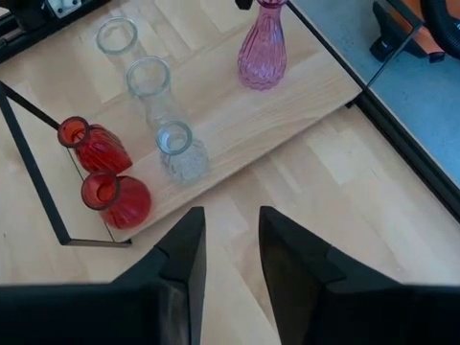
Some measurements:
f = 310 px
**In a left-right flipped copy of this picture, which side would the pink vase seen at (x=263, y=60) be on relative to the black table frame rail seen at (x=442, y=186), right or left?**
right

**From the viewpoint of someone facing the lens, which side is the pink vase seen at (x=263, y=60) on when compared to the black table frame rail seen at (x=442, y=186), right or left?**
right

